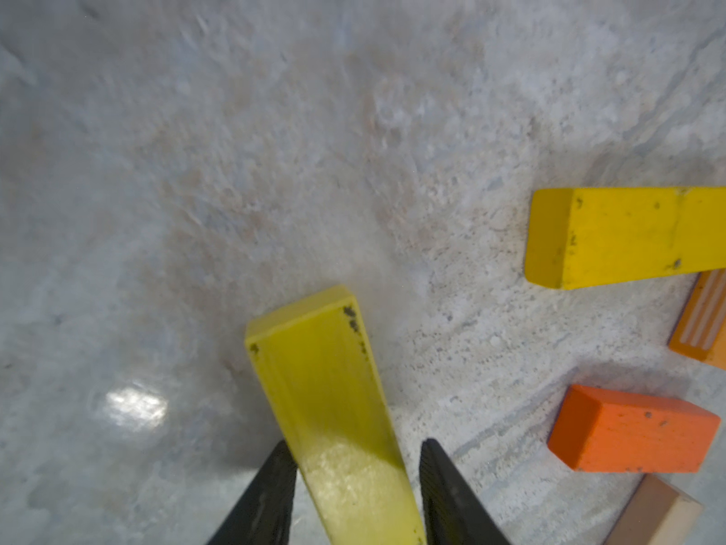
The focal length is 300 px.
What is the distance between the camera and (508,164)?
98 millimetres

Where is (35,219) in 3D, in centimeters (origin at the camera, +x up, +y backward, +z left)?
(1.1, -6.6, 7.1)

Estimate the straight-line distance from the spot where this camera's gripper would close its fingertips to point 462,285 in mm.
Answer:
59

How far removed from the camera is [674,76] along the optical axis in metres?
0.111

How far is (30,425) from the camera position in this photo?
0.073m

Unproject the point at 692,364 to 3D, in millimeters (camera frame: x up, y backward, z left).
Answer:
(-43, -154, -165)

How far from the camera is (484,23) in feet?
0.284

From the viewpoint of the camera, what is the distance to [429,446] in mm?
87

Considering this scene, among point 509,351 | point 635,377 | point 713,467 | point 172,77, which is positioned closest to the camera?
point 172,77

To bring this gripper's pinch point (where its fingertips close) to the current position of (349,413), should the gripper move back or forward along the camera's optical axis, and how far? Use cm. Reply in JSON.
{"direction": "back", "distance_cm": 1.7}

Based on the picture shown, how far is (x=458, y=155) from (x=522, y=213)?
31mm

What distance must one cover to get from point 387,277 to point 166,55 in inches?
2.89

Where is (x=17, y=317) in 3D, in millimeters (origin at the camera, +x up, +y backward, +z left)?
(-9, -68, 78)

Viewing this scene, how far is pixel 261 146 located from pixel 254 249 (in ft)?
0.080

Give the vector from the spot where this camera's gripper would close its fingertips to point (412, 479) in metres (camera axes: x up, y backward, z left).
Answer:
(-0.021, -0.019, -0.019)

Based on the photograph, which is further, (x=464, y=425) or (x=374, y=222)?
(x=464, y=425)

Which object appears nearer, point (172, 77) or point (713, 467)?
point (172, 77)

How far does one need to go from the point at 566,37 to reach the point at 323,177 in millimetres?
86

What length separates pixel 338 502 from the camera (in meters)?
0.083

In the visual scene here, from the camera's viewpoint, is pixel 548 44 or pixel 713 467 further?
pixel 713 467

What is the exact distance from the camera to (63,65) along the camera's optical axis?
6.2 cm

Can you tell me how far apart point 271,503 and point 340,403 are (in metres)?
0.025

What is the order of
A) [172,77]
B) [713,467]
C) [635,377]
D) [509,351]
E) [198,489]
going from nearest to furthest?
1. [172,77]
2. [198,489]
3. [509,351]
4. [635,377]
5. [713,467]

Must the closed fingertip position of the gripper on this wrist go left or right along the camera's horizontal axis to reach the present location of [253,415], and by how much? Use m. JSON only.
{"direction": "left", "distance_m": 0.032}

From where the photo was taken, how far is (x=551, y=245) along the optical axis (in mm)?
97

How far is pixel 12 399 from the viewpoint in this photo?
7.1cm

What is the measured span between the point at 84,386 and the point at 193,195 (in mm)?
52
